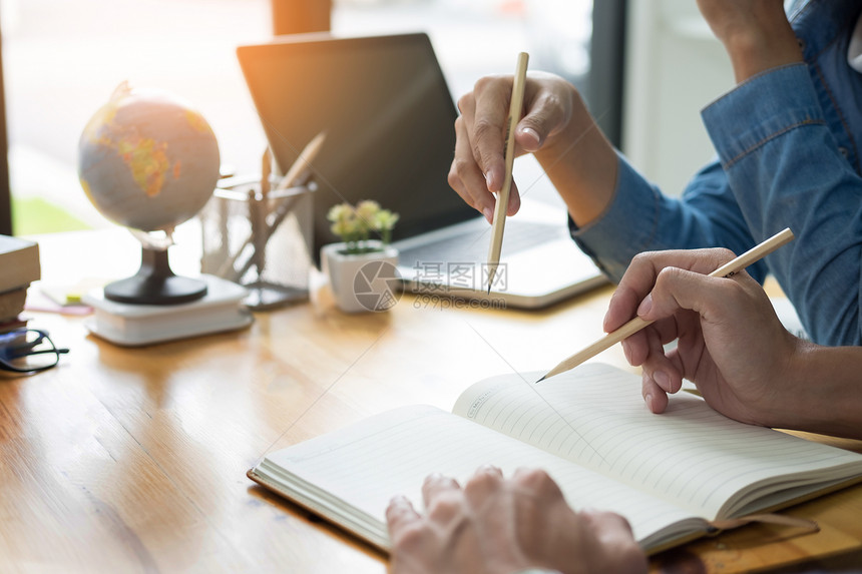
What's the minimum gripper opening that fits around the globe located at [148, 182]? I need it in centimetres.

10.6

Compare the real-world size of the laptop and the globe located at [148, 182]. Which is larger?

laptop

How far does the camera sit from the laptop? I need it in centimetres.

113.9

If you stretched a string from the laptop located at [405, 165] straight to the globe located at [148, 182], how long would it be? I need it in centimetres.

21.9

